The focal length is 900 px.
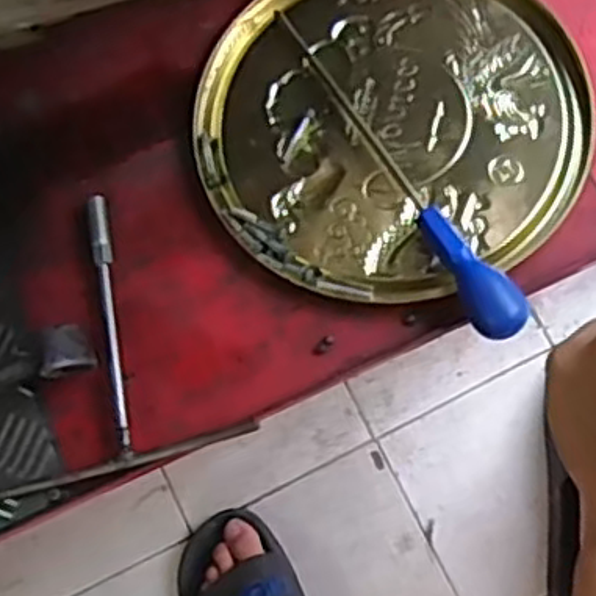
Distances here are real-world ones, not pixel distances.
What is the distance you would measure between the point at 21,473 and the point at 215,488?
33.4 cm

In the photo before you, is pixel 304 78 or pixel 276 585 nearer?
pixel 304 78

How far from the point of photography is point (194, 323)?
0.597m

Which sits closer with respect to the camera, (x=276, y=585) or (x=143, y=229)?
(x=143, y=229)

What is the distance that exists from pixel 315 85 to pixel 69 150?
179 mm

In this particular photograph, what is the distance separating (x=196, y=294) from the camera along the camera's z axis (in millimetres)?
603

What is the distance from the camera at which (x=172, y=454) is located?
565 mm

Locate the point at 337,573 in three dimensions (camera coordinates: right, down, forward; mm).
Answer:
(37, 260, 851)

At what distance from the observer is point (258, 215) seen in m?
0.607

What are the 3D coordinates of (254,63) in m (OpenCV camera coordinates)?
(-0.031, -0.167, 0.647)

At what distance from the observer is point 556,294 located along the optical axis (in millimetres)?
907

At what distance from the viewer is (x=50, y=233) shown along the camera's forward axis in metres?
0.623

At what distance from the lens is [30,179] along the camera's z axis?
640 millimetres

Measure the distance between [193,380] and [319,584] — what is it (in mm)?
354

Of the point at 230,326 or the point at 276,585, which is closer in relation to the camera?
the point at 230,326

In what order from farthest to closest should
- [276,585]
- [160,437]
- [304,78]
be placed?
[276,585]
[304,78]
[160,437]

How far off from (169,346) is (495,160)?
24.8 cm

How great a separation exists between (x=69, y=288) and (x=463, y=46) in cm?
31.9

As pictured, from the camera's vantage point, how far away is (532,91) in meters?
0.614

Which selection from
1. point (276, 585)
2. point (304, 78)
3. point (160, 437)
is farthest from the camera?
point (276, 585)

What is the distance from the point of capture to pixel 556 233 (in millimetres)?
587

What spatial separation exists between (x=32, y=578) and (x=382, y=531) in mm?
346

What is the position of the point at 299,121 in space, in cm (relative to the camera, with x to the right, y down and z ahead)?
(0.1, -12.2, 62.6)
